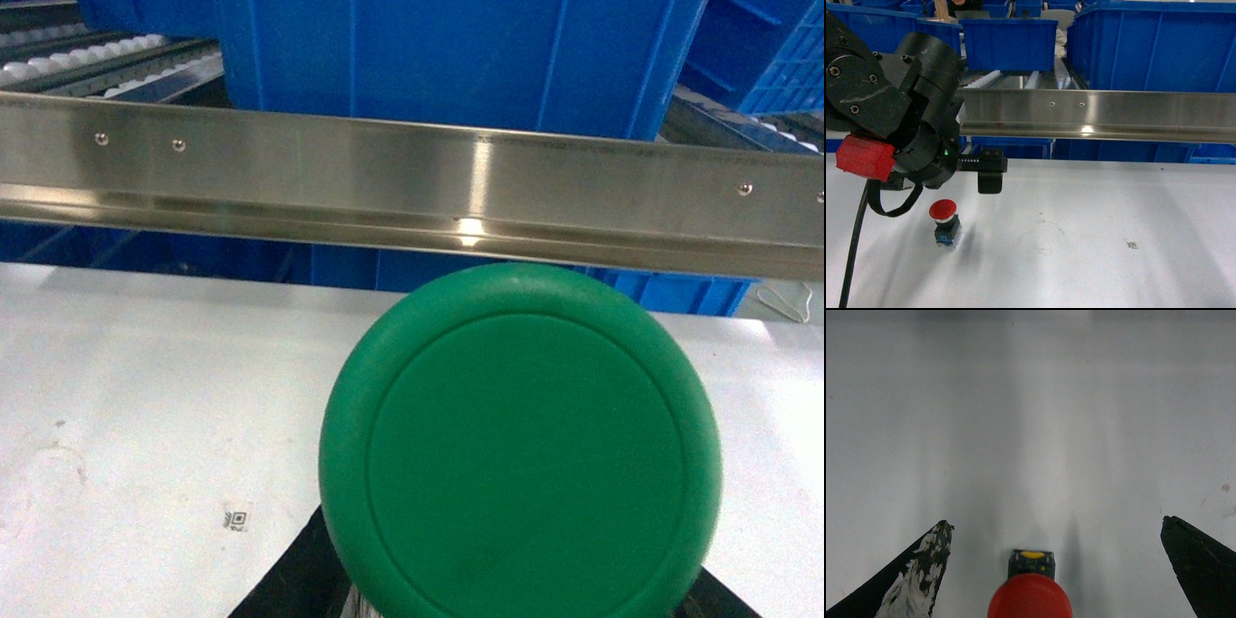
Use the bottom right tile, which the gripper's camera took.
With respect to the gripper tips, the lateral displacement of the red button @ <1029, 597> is 0.011 m to the left.
